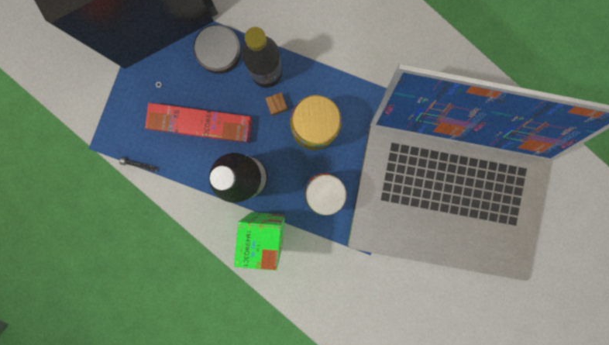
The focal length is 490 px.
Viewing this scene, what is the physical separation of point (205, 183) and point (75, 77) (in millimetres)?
313

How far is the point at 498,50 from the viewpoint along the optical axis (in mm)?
1653

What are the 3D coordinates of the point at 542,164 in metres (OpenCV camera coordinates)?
(0.453, -0.015, 0.914)

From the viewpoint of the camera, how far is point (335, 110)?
0.78 m

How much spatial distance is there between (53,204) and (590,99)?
1857 mm

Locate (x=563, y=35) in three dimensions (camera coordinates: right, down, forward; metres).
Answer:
(0.891, -0.472, 1.655)

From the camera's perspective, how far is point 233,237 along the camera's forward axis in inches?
36.25

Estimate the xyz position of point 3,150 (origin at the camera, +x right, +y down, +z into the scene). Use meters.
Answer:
(-1.002, -0.072, 1.635)

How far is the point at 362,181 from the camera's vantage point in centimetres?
91.1

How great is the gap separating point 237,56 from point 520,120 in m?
0.50

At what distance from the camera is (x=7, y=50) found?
36.20 inches

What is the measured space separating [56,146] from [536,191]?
4.812ft

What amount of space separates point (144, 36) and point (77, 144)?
0.95 metres

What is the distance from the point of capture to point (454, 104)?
0.78 meters

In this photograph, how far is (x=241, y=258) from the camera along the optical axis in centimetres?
72.3

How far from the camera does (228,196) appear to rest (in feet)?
2.33

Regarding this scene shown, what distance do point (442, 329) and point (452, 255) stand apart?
0.479ft

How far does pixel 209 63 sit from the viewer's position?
887 millimetres
